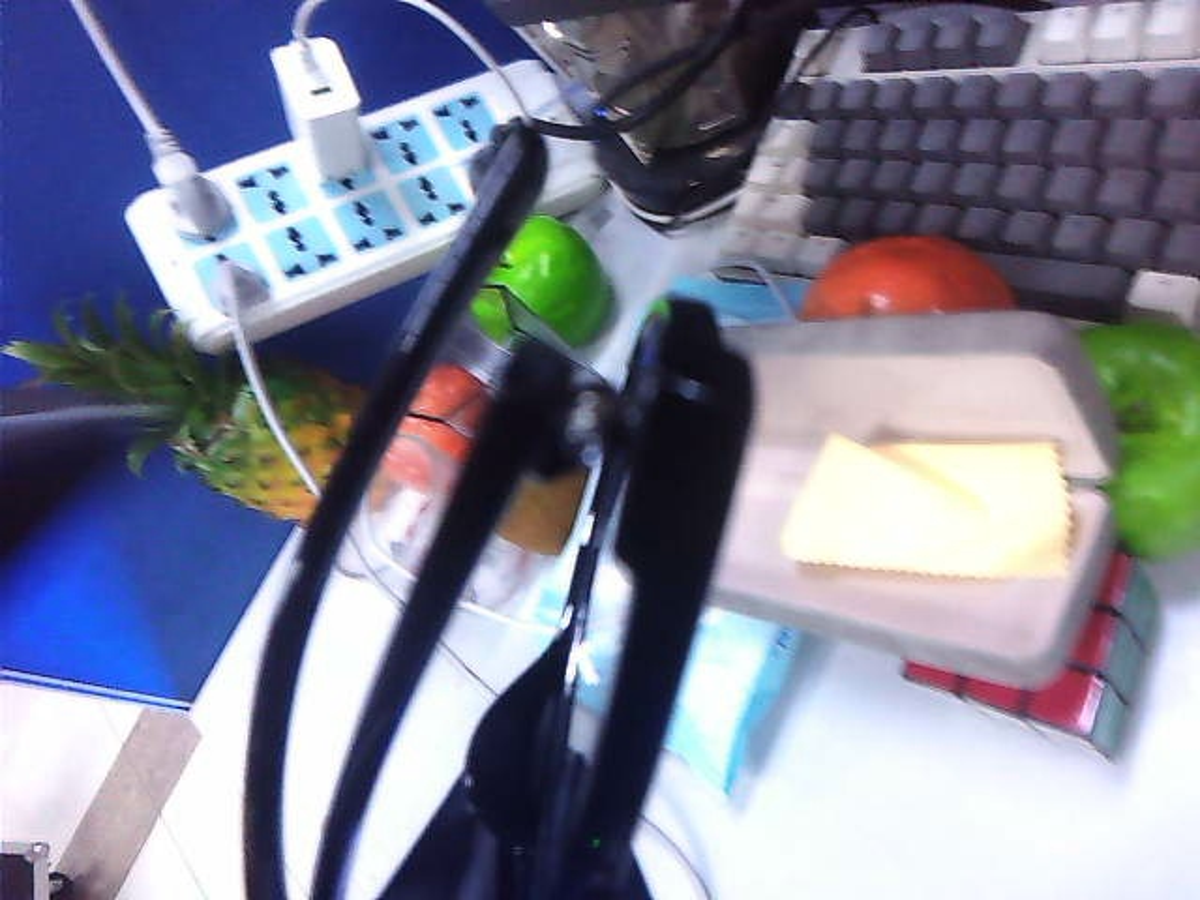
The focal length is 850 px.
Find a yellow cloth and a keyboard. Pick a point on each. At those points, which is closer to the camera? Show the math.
Yellow cloth: at (968, 510), depth ≈ 26.9 cm
Keyboard: at (1032, 139), depth ≈ 34.2 cm
Compare the depths: 26.9 < 34.2
Answer: yellow cloth
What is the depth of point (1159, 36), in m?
0.32
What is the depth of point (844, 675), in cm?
35.3
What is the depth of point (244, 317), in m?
0.47
